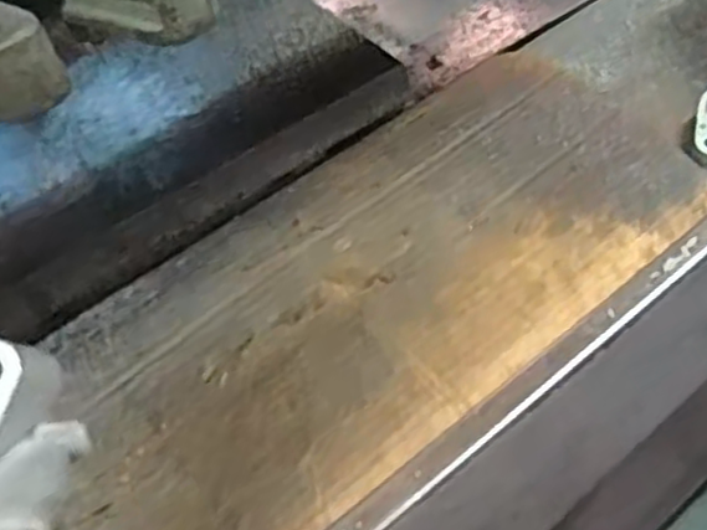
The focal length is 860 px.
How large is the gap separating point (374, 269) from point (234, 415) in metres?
0.100

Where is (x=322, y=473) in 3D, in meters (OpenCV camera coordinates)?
(-0.012, 0.093, 0.395)

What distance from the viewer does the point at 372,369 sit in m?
0.421

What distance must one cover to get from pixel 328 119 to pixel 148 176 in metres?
0.107

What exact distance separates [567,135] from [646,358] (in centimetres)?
14.4

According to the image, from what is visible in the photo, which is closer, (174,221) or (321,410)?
(321,410)

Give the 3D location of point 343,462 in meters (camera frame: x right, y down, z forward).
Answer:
(-0.003, 0.088, 0.395)

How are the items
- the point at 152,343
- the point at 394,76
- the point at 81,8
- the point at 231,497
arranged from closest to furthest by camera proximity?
the point at 81,8 → the point at 231,497 → the point at 152,343 → the point at 394,76

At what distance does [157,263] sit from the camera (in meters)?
0.507

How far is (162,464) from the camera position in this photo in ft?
1.377

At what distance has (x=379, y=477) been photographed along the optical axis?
1.265 ft

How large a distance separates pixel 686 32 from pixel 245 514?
423mm

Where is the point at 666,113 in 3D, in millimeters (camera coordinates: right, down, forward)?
(191, -93, 498)

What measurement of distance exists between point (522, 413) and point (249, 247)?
18.2 cm

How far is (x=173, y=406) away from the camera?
0.438 m

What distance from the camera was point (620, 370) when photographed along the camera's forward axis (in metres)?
0.410

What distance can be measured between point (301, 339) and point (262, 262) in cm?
5.5

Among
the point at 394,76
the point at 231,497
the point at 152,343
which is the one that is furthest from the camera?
the point at 394,76

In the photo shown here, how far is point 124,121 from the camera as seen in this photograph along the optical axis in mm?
537

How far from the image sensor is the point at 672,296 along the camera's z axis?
405 millimetres

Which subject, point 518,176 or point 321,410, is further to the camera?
point 518,176

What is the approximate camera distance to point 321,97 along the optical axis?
1.720 feet
